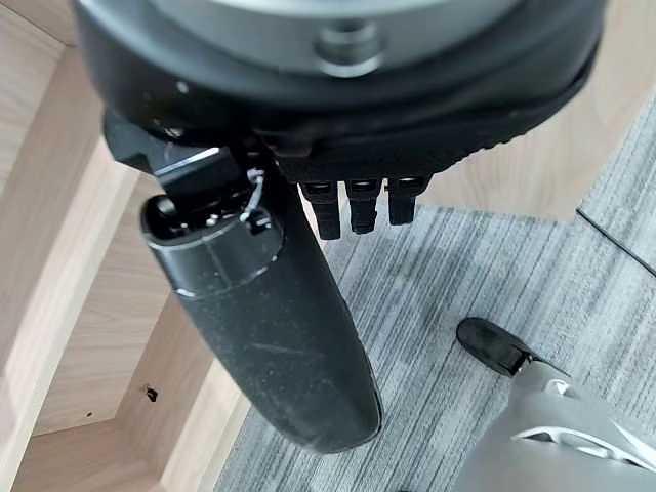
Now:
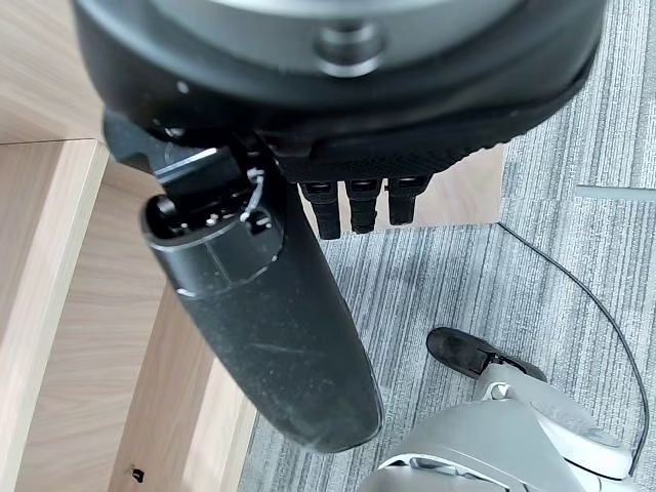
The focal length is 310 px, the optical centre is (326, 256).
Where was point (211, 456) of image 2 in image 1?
[224, 391]
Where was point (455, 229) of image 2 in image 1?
[514, 219]
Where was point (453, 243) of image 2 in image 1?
[508, 234]
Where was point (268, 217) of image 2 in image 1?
on the gripper
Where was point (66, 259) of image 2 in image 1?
[127, 174]
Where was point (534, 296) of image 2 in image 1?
[584, 305]
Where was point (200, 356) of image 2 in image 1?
hidden
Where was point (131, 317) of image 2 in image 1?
hidden
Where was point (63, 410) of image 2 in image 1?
[92, 322]
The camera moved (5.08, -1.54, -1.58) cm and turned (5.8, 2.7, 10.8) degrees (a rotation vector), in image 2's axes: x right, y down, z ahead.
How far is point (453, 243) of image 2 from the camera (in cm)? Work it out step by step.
In image 1: (508, 234)
Lens distortion: small
Without the rotation = (508, 234) rotated by (-5.8, -2.7, -10.8) degrees = (484, 234)
Shift in x = 484 - 453 = 31 px
Pixels from centre = 484 - 326 = 158 px
Depth = (focal length * move right - pixels from centre * move ahead) / shift = (310 * 5.08 - 158 * (-1.58)) / 31 = (1574.8 - (-249.64)) / 31 = 1824.44 / 31 = 58.9 cm
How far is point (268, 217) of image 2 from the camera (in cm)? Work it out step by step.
In image 1: it moves with the camera, so can't triangulate
Estimated depth: about 5.9 cm
